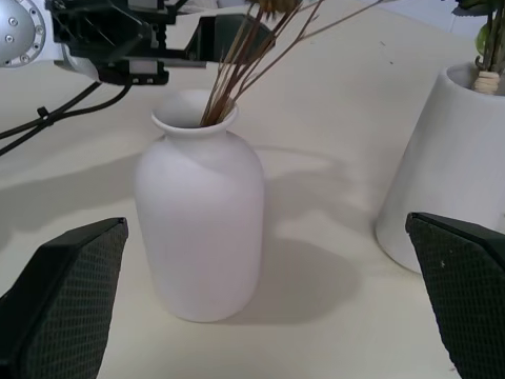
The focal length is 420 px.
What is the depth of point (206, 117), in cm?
21.1
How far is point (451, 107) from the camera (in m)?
0.230
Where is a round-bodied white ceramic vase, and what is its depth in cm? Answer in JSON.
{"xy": [199, 176], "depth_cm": 20.1}
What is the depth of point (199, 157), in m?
0.201
